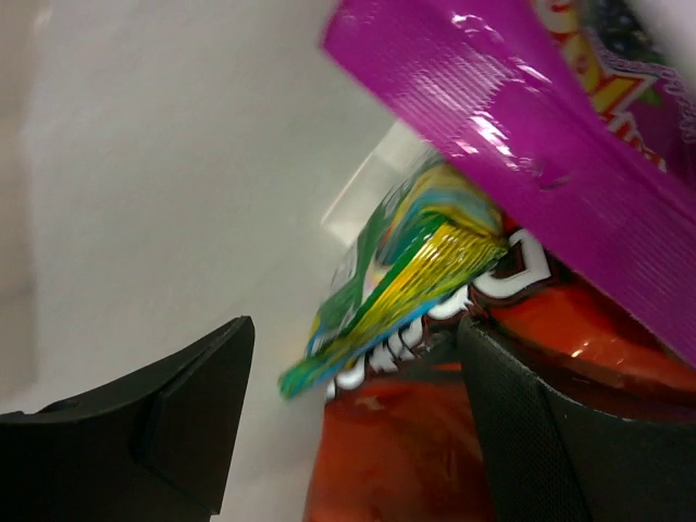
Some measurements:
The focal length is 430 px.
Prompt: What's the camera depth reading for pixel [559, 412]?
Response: 75 mm

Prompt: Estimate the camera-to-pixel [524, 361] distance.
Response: 99 mm

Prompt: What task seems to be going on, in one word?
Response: Picking

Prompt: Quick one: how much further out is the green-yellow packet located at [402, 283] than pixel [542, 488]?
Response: 87 mm

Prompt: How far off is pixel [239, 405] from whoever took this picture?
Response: 133 mm

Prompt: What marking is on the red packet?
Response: It has white lettering on a dark band.

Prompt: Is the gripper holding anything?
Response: No, its jaws are open and don't appear to be gripping anything.

